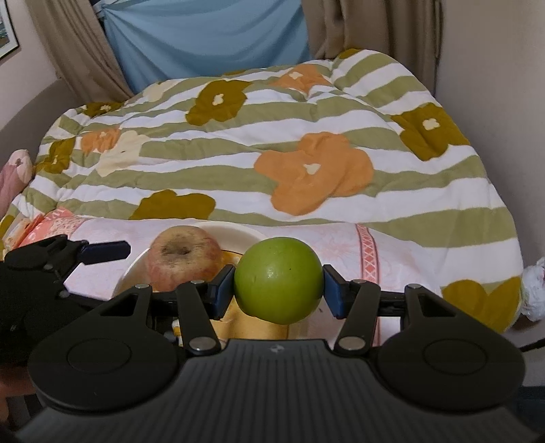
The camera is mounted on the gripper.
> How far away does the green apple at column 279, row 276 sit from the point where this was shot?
Depth: 4.5 inches.
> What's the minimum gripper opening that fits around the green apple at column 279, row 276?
It measures about 1.7 inches.
